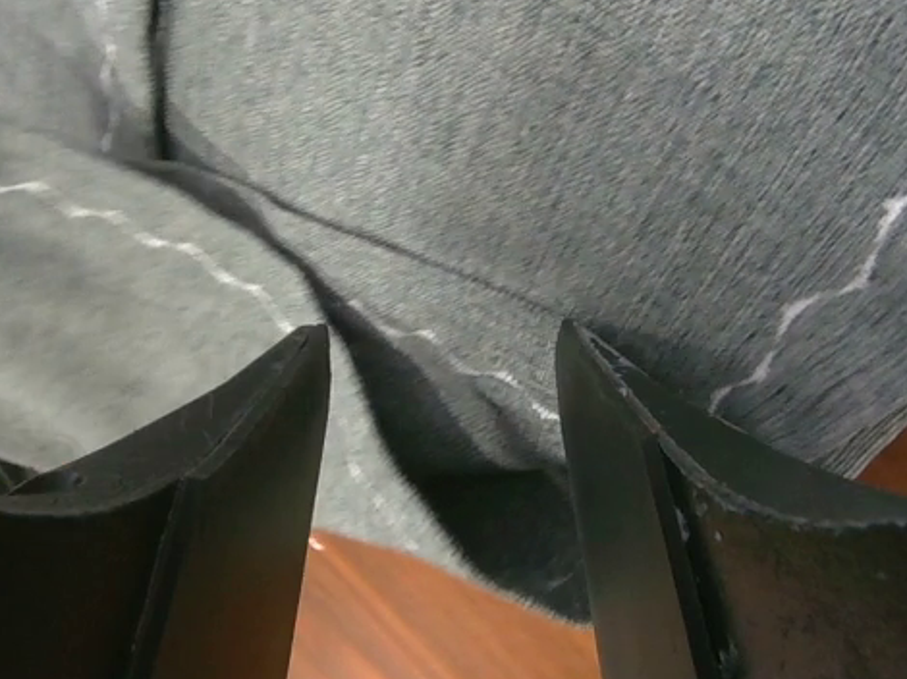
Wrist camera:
[request] Is the arm lined up on the fabric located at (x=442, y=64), give or take 0.8 inches?
[reply] No.
